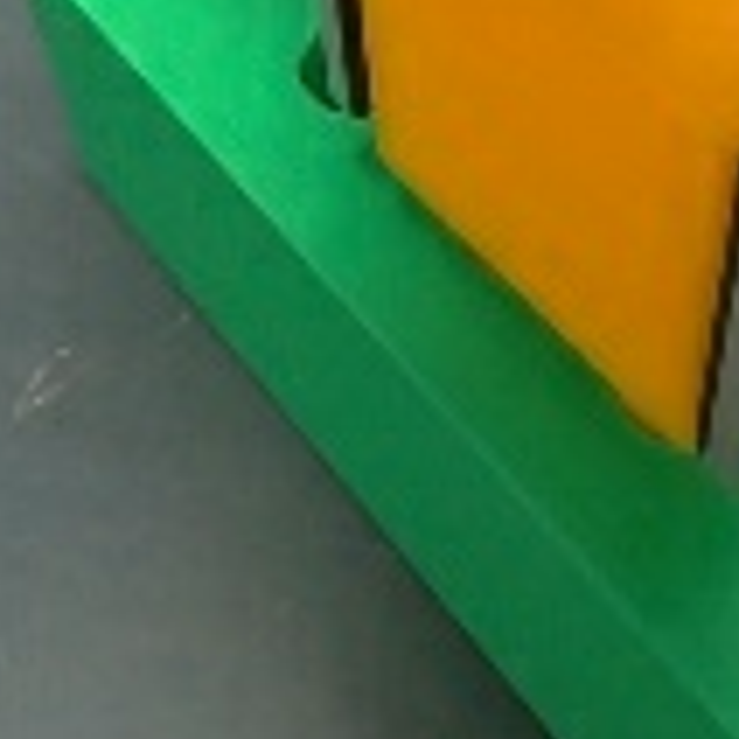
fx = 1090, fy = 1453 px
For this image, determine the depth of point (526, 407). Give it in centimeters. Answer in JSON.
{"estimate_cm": 15.9}
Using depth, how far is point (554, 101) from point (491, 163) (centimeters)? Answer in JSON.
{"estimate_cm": 1.8}
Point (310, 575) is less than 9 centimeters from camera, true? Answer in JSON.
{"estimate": false}
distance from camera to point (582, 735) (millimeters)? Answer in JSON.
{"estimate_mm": 169}
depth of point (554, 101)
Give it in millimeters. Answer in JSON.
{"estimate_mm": 129}
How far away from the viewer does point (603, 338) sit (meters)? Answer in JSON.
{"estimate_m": 0.143}
